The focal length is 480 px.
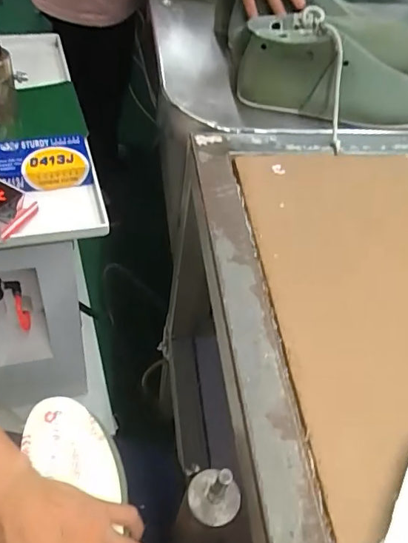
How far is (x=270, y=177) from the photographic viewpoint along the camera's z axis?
541 mm

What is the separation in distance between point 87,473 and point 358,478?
0.24 metres

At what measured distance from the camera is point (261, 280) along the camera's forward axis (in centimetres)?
44.2

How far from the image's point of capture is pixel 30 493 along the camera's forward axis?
365 mm

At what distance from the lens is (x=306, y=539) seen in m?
0.30

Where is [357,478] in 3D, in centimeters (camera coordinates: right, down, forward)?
(10.4, 14.2, 32.9)

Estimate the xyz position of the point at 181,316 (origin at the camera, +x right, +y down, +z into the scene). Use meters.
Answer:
(-0.039, 0.078, 0.822)

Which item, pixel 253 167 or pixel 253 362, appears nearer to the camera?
pixel 253 362

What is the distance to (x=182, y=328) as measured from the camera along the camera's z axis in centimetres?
83.5

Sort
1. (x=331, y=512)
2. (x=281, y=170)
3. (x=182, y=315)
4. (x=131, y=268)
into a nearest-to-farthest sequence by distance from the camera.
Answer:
(x=331, y=512), (x=281, y=170), (x=182, y=315), (x=131, y=268)

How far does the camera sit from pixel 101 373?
975 millimetres

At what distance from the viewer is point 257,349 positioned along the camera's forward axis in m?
0.39

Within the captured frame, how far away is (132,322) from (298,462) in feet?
2.82

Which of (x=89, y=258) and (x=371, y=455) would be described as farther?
(x=89, y=258)

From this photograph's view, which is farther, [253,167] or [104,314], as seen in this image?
[104,314]

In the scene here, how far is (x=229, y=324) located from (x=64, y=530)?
210 millimetres

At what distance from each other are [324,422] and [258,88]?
1.496 ft

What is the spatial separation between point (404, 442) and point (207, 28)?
637 millimetres

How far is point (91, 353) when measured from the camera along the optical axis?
930 millimetres

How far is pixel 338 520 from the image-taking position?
1.020 ft

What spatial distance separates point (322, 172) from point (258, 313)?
216 millimetres

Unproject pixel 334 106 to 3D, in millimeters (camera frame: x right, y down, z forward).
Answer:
(157, -200, 615)

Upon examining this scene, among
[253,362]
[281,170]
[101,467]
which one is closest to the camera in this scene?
[253,362]
